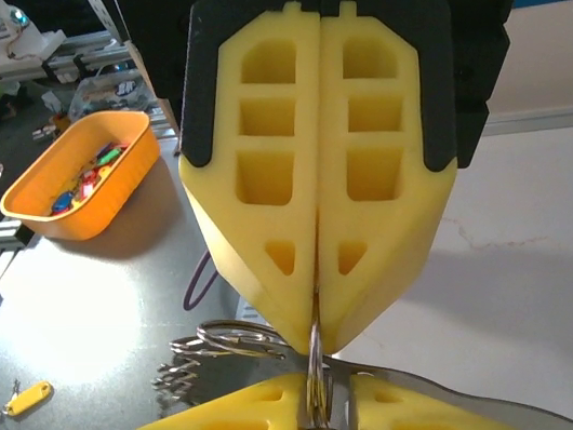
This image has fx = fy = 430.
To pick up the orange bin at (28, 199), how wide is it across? 24.8 cm
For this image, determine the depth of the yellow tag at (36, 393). 48.0 cm
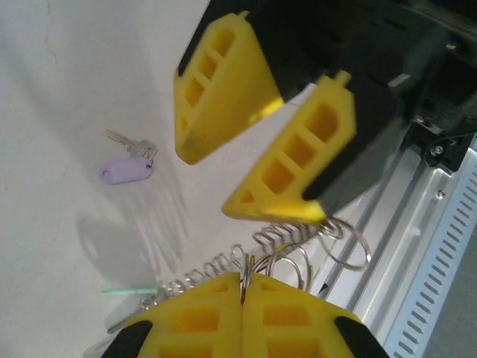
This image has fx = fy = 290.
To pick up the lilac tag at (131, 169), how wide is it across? 2.2 cm
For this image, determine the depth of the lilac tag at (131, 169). 27.9 cm
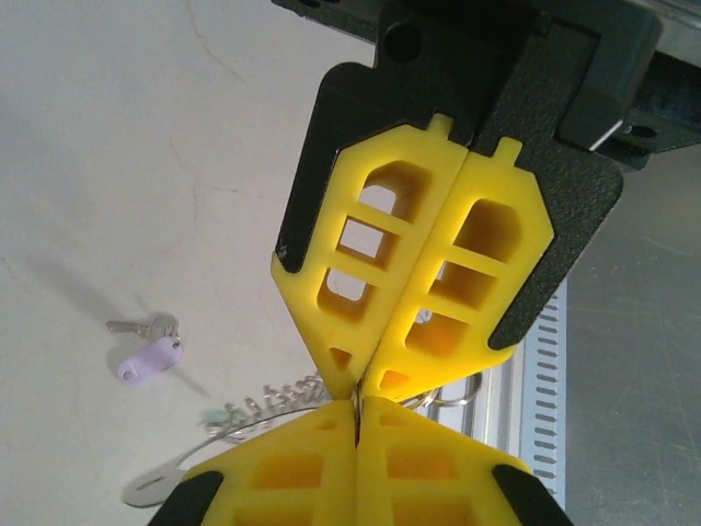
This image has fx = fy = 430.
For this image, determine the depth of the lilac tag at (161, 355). 32.7 cm
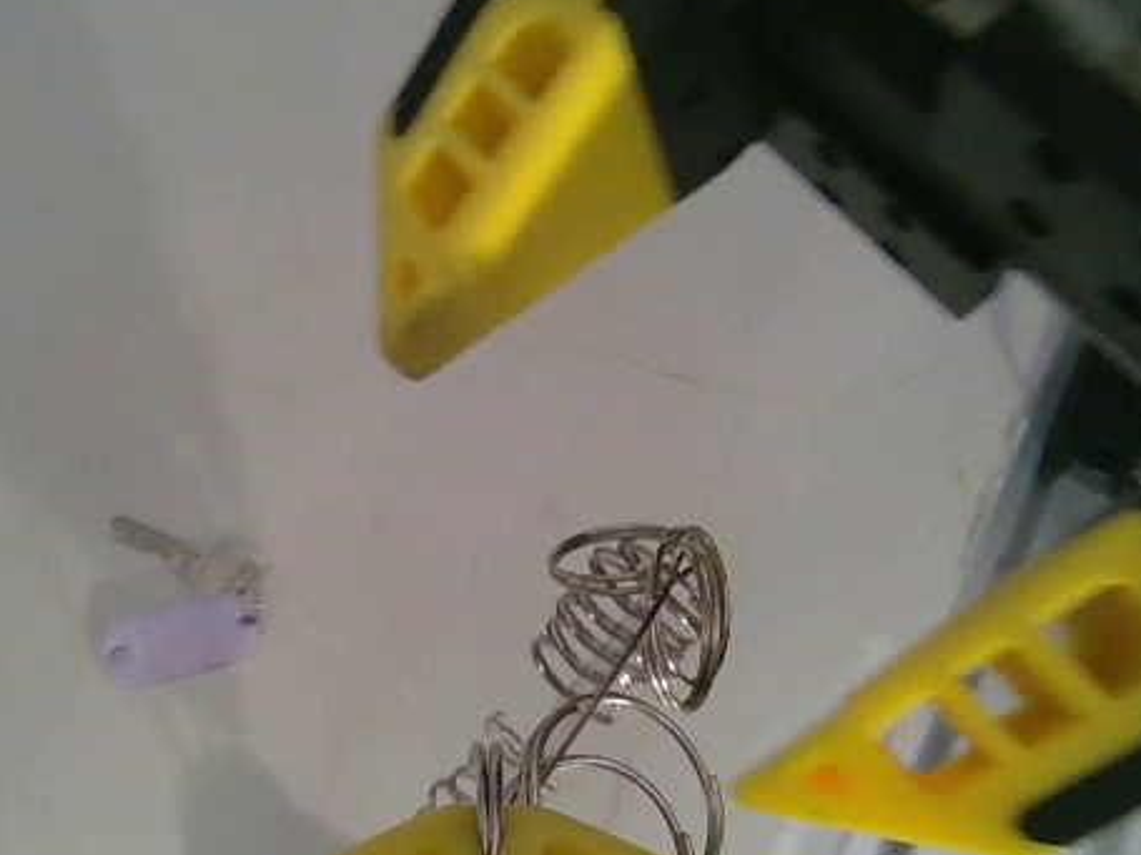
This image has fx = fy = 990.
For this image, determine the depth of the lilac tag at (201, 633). 30.6 cm
